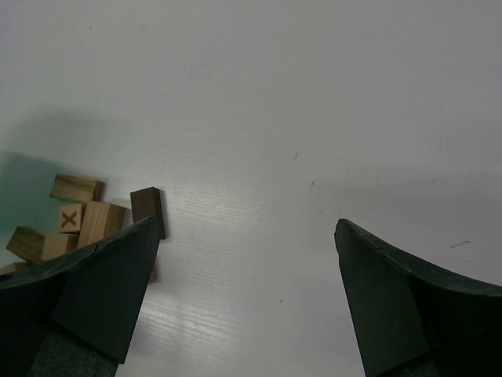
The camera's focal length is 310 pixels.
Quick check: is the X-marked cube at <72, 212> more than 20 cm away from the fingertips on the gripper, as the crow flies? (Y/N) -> Y
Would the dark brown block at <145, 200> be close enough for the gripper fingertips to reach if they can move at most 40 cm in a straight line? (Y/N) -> Y
